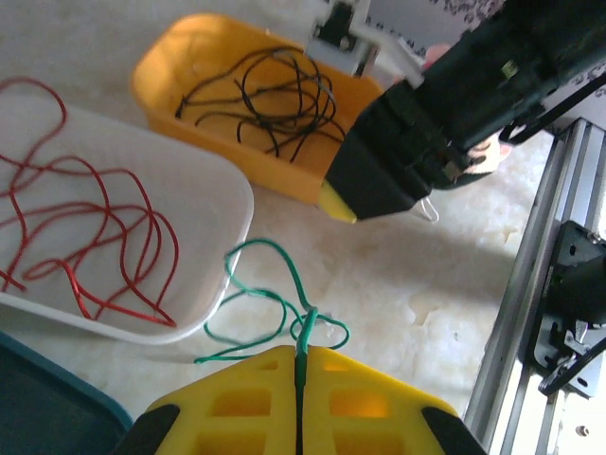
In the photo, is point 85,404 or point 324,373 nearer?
point 324,373

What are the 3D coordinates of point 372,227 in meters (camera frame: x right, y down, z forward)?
(0.081, -0.004, 0.396)

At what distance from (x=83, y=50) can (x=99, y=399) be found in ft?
1.29

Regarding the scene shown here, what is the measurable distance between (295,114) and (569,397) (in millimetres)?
404

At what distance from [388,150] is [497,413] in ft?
0.90

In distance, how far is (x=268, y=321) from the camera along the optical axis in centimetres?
32.9

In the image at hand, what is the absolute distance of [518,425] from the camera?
1.087ft

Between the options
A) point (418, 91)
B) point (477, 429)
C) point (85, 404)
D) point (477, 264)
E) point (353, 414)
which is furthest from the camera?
point (477, 264)

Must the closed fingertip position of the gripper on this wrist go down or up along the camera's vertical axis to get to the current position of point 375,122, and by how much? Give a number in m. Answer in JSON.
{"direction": "up", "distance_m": 0.095}

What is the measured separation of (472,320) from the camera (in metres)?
0.37

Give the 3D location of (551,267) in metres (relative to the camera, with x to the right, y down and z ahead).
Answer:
(0.286, 0.042, 0.414)

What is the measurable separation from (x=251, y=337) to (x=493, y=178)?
357mm

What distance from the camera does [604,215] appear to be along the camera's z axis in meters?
0.48

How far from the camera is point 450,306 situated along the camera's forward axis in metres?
0.37

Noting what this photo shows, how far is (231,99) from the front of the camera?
434 millimetres

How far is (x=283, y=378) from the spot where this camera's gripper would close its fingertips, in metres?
0.02

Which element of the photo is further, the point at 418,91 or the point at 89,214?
the point at 89,214

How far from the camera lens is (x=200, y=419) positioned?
6.1 centimetres

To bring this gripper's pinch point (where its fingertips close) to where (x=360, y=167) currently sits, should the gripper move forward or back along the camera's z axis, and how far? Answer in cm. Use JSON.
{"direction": "forward", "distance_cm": 12.7}

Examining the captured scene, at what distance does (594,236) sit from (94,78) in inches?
23.92

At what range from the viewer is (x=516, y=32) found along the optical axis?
18.4 centimetres

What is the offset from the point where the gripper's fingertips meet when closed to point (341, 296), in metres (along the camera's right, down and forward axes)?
(0.041, 0.028, 0.260)

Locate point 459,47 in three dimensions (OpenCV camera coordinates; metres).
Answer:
(0.089, -0.100, 0.201)

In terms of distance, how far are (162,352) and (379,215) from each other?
20.5 cm

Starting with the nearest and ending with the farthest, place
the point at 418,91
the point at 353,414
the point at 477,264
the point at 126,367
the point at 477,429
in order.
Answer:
the point at 353,414 → the point at 418,91 → the point at 126,367 → the point at 477,429 → the point at 477,264

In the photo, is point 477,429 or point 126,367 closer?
point 126,367

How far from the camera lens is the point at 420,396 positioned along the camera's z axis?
6.8 cm
